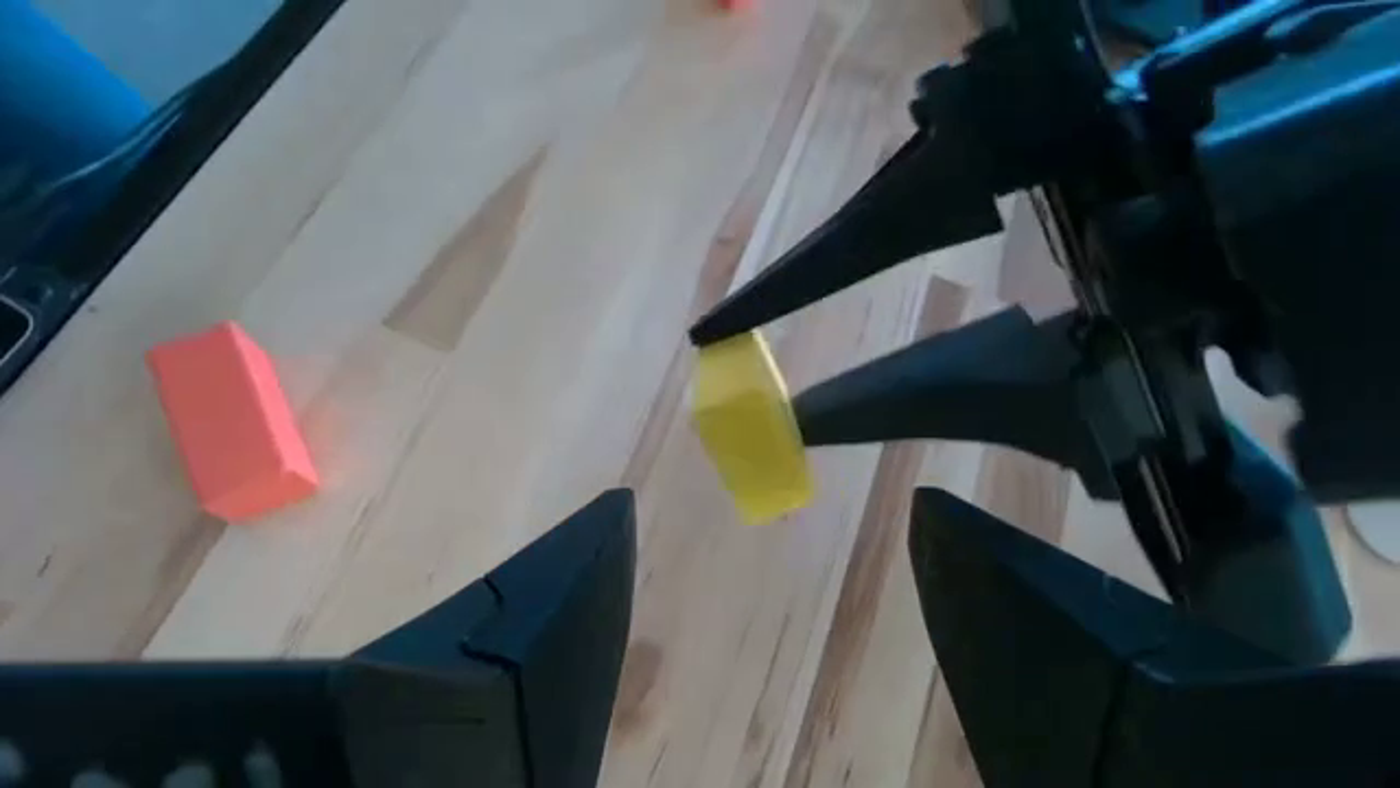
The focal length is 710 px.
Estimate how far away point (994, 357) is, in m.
0.160
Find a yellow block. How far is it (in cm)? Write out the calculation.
Position in the image: (740, 406)
Edges: (705, 446), (793, 413)
Size in pixels = √((793 - 705)² + (446 - 413)²) = 94 px
True size ≈ 2.0 cm
Distance = focal length × true size / size in pixels = 710 × 2.0 / 94 = 15.1 cm
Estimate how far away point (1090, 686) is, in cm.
6.3
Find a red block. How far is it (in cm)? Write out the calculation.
Position in the image: (226, 406)
Edges: (196, 335), (267, 511)
Size in pixels = √((267 - 196)² + (511 - 335)²) = 190 px
True size ≈ 6.6 cm
Distance = focal length × true size / size in pixels = 710 × 6.6 / 190 = 24.7 cm
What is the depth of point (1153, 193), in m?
0.130
